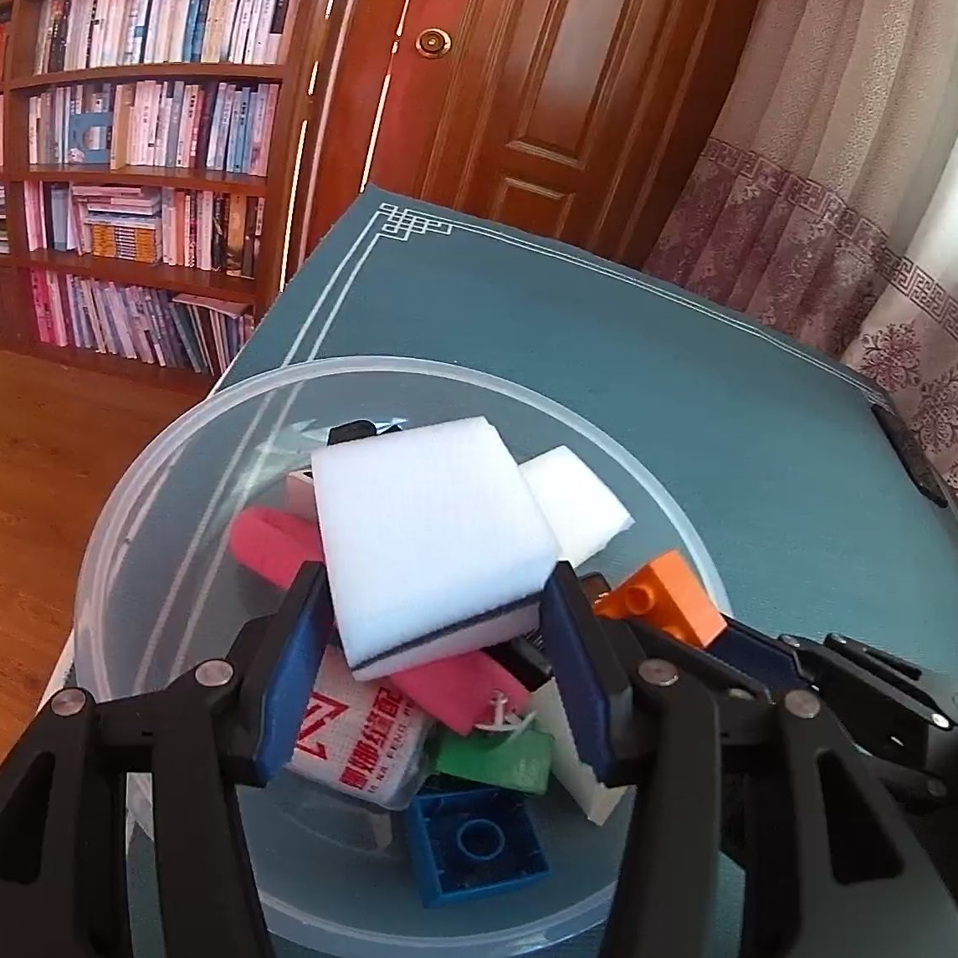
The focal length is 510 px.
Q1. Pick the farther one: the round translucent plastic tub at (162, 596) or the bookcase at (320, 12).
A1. bookcase

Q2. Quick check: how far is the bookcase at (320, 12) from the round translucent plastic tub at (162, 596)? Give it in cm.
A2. 102.1

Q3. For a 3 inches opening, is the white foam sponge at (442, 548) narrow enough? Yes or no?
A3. Yes

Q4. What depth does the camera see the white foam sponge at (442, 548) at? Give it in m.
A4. 0.104

